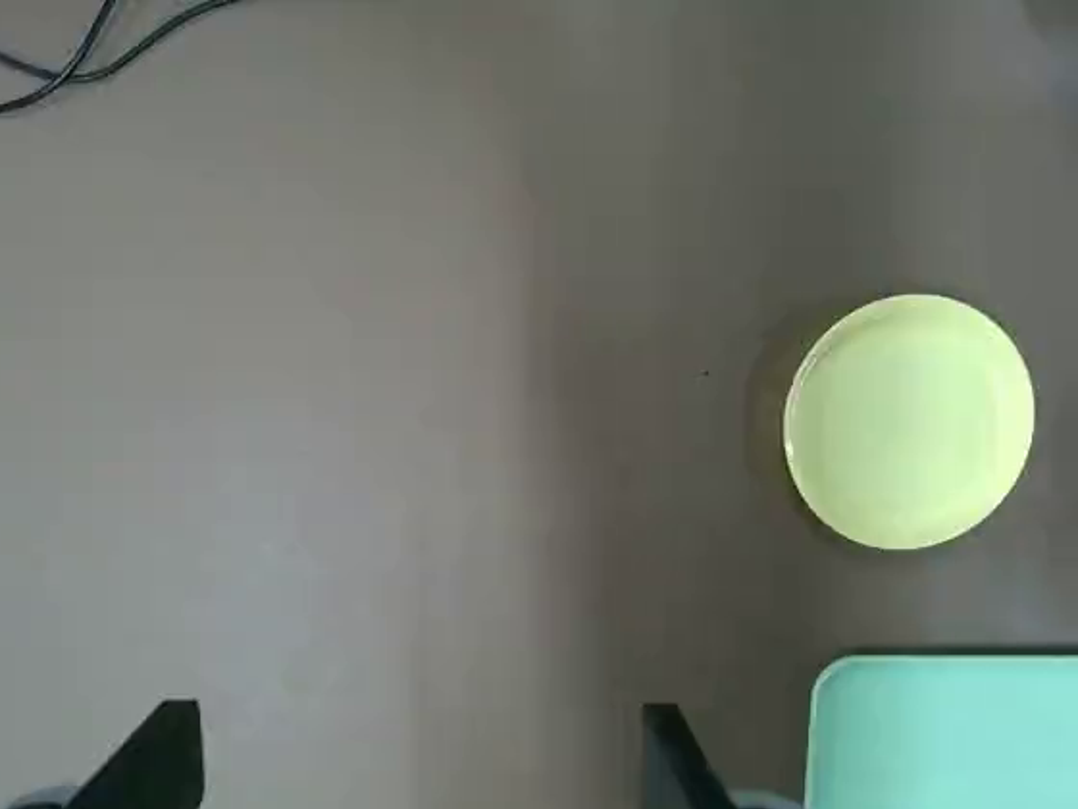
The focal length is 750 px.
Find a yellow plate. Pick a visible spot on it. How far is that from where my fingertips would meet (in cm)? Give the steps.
Where the fingertips would meet: at (425, 715), depth ~ 15.6 cm
Yellow plate: at (909, 422), depth ~ 55.5 cm
Ahead = object depth - fingertip depth = 55.5 - 15.6 = 39.9 cm
Right of the fingertips ~ 34.1 cm
Down from the fingertips ~ -8.8 cm
Straight-line distance = sqrt(ahead**2 + right**2 + down**2) = sqrt(39.9**2 + 34.1**2 + (-8.8)**2) = 53.2 cm
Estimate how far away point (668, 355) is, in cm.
54.9
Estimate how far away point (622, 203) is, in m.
0.54
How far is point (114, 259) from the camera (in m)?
0.53
